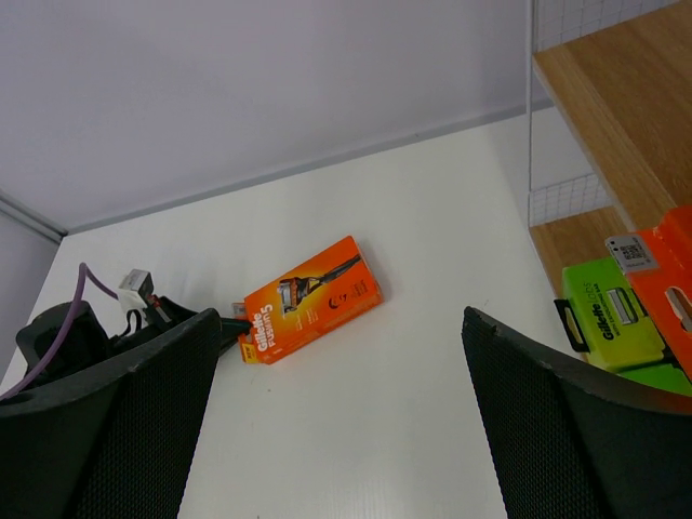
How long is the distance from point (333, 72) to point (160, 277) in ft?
1.411

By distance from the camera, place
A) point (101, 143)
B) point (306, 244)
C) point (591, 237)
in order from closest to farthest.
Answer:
point (591, 237)
point (306, 244)
point (101, 143)

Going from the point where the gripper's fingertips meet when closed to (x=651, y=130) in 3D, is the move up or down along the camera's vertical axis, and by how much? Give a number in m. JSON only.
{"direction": "up", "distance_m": 0.095}

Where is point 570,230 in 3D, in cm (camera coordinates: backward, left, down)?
(-47.4, -25.5, -3.3)

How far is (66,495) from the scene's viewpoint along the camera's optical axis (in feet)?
0.225

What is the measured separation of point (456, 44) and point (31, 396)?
595 mm

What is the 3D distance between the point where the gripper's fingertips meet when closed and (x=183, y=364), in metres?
0.055

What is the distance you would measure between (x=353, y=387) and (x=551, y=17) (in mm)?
398

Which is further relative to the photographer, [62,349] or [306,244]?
[306,244]

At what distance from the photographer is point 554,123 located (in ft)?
1.868

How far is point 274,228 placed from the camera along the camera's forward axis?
2.185ft

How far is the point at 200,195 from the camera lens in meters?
0.792

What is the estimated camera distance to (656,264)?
0.602ft

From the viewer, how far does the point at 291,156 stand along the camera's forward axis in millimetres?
718

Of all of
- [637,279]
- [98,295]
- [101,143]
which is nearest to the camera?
[637,279]

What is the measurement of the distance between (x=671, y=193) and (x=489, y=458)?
298 mm

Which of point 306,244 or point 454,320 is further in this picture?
point 306,244

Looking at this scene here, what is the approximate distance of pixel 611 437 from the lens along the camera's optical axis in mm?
66

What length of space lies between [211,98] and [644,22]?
0.530 meters

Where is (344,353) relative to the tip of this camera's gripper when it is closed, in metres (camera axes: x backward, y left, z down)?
(-0.368, -0.002, 0.093)

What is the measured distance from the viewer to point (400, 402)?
0.463 metres

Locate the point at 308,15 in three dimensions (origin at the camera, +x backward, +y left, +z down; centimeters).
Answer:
(-51.7, 4.4, -30.2)

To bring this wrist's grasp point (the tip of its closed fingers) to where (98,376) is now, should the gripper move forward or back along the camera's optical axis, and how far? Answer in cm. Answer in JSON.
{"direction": "back", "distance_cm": 6.0}

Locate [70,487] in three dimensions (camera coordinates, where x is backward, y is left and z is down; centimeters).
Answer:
(-6.9, 4.5, 3.7)

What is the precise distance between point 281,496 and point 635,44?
1.680ft

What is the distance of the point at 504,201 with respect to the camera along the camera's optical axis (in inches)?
21.23

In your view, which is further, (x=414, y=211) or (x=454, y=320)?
(x=414, y=211)
